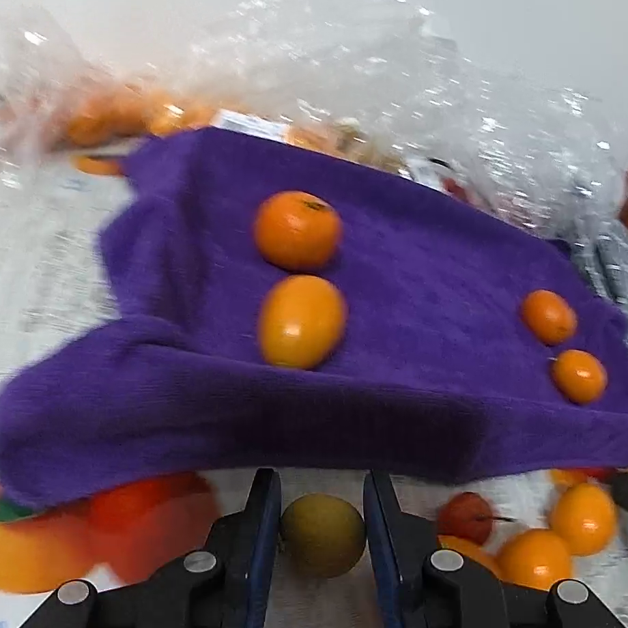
**Question:** If you crop this photo from the top edge downward, is the oval orange fruit located at (579, 373) the last of the two to be cut away, compared with the rounder orange located at (295, 232)?
**Answer:** yes

**Question:** If you ran np.fliplr on the photo, which side would the oval orange fruit located at (579, 373) appear on, right or left?
**Answer:** left

**Question:** In Hebrew reading order, which of the oval orange fruit located at (579, 373) or the rounder orange located at (295, 232) would be read last?
**Answer:** the rounder orange

**Question:** In a top-to-bottom list of what's in the photo, would the oval orange fruit located at (579, 373) be placed ahead of the rounder orange located at (295, 232)?
**Answer:** no

